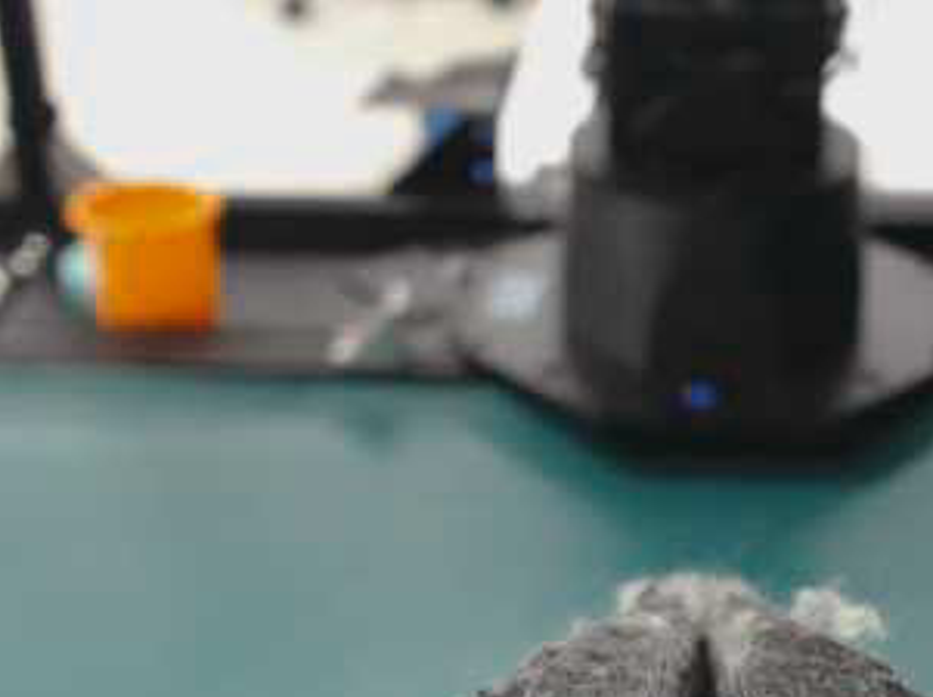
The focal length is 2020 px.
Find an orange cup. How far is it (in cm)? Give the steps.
Pixel: (156, 252)
Endpoints: (136, 333), (140, 181)
Span in the image = √((140 − 136)² + (333 − 181)²) = 152 px
Real span ≈ 6.5 cm
Depth = focal length × real span ÷ span in the image = 2020 × 6.5 ÷ 152 = 86.4 cm
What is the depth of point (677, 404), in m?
0.755
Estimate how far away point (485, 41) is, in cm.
292.2
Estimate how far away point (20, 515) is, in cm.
72.2
